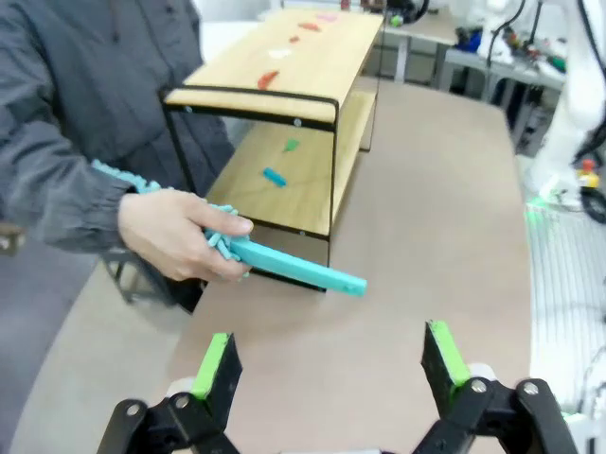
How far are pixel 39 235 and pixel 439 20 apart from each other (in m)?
2.410

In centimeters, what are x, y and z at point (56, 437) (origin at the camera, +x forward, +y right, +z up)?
(106.1, -114.9, -93.9)

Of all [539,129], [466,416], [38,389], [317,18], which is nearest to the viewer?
[466,416]

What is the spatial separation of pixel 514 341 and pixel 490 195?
35.7 cm

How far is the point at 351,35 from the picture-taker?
1.522 ft

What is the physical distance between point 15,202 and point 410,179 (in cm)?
74.1

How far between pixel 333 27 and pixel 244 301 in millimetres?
481

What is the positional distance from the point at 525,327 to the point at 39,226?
29.78 inches

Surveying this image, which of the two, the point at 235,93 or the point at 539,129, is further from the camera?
the point at 539,129

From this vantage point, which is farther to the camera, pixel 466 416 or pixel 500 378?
pixel 500 378

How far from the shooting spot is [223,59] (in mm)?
413

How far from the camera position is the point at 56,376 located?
4.009 ft

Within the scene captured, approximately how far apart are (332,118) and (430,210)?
0.452m

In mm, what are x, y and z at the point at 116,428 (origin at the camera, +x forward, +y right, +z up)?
(74, -52, -54)

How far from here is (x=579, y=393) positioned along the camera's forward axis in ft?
1.796

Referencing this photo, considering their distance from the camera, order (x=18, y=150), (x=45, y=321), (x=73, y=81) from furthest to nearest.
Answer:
(x=45, y=321), (x=73, y=81), (x=18, y=150)

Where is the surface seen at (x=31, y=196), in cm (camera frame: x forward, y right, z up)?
(29.6, -30.8, 4.1)

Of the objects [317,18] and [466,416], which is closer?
[466,416]

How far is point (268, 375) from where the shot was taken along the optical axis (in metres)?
0.495

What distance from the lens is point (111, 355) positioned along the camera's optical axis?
1311 millimetres

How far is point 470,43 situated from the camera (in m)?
1.645

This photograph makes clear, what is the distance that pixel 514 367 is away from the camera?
0.483 meters

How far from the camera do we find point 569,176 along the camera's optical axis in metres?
0.830
